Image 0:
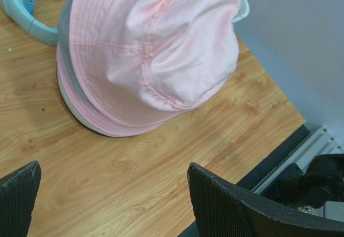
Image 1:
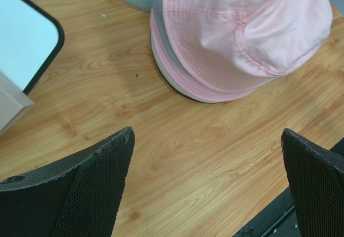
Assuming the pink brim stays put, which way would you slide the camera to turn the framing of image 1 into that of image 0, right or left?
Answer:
right
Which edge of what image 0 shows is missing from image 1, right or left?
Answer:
right
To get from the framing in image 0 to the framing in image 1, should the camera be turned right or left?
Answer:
left
